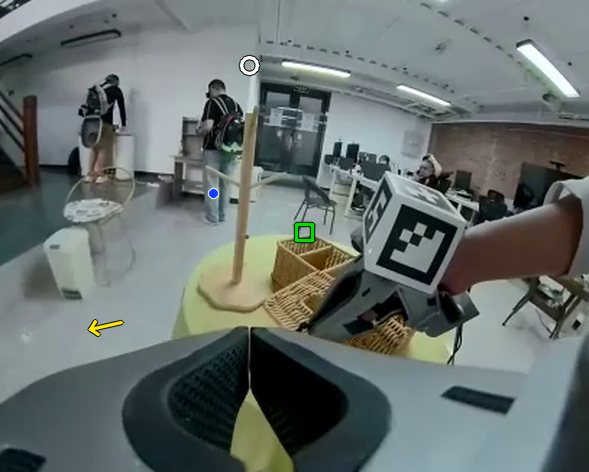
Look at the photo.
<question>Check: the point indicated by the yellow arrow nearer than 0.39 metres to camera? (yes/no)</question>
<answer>No</answer>
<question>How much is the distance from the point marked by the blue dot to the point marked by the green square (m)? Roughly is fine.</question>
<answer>A string stretched from the point marked by the blue dot to the point marked by the green square would measure 1.3 metres.</answer>
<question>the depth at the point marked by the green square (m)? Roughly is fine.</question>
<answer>The camera depth at the point marked by the green square is 2.9 metres.</answer>
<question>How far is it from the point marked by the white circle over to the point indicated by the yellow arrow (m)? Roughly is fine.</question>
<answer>Measured in 3D, the distance from the point marked by the white circle to the point indicated by the yellow arrow is 3.6 metres.</answer>
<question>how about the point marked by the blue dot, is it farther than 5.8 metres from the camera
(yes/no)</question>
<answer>No</answer>
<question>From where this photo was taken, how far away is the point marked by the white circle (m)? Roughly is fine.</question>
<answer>The camera depth at the point marked by the white circle is 2.7 metres.</answer>
